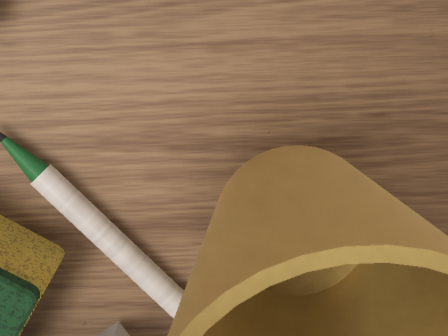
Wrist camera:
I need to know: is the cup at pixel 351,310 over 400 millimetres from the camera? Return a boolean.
false

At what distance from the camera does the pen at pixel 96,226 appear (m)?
around 0.216 metres

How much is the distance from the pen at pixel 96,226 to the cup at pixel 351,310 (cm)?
around 8.5 centimetres

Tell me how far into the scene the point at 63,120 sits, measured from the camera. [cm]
around 21.5 centimetres

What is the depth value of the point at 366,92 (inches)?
around 8.4 inches

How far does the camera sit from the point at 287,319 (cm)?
around 21.4 centimetres

